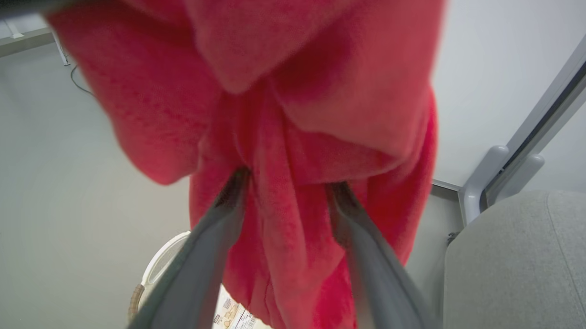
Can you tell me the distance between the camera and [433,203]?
729 mm

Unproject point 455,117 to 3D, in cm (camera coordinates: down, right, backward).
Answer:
(-11.5, 39.7, -56.6)

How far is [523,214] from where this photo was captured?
32.5 cm

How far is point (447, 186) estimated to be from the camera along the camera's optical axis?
694 mm

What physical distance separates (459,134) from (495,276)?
15.38 inches

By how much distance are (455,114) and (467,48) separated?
0.153m

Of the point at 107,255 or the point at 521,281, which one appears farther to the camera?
the point at 107,255

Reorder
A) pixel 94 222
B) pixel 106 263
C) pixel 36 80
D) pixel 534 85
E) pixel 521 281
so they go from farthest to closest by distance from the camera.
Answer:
pixel 36 80
pixel 94 222
pixel 106 263
pixel 534 85
pixel 521 281

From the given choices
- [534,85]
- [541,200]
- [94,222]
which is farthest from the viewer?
[94,222]

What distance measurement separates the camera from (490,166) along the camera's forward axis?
598 mm

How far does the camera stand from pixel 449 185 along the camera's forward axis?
689 millimetres

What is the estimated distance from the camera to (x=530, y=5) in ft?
1.290

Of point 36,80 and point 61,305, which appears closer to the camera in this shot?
point 61,305

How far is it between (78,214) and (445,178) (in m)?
1.070

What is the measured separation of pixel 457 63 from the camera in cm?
49.6

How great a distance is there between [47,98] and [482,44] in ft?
5.916

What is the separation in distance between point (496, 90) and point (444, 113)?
0.108m

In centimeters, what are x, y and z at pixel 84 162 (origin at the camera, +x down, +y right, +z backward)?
(-0.7, -74.4, -78.9)

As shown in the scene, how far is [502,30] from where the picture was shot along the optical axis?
1.417 feet

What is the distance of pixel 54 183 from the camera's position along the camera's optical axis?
0.715 m

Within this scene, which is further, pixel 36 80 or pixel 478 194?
pixel 36 80

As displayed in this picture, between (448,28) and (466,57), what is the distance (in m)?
0.073

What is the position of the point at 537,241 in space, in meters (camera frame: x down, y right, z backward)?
(0.097, 0.309, -0.282)
